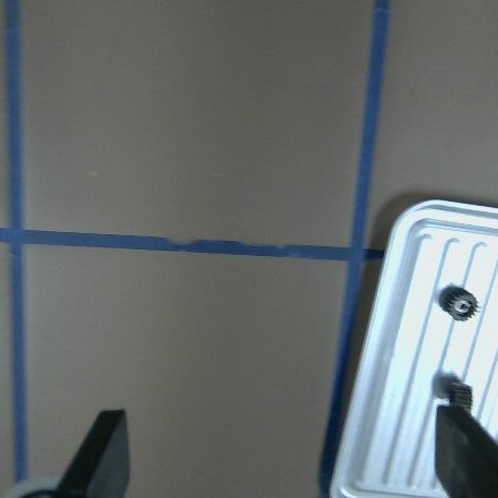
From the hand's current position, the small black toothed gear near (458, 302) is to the right.
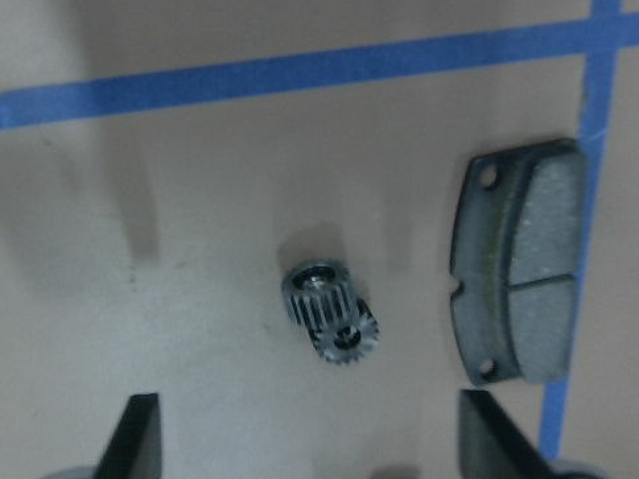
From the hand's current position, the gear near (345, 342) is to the right.
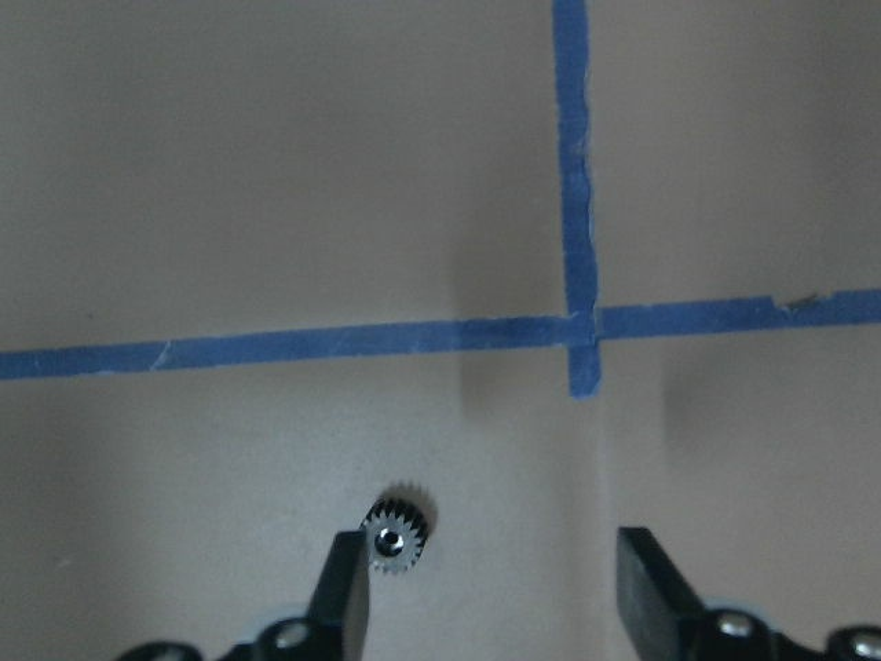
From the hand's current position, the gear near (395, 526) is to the left.
